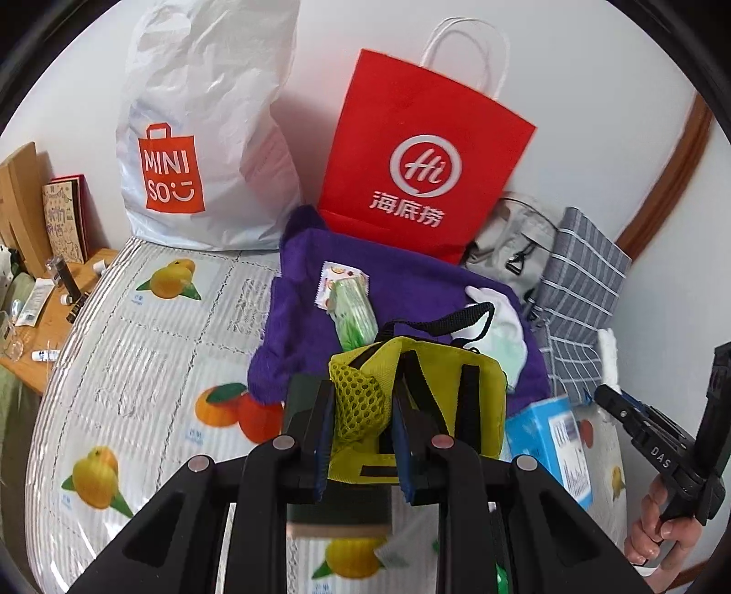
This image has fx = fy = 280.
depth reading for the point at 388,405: 105 mm
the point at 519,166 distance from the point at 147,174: 554 mm
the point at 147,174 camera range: 204 mm
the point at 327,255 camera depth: 346 mm
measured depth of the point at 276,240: 334 mm
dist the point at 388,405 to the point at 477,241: 382 mm
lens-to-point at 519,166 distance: 389 mm
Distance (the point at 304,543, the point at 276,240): 331 mm
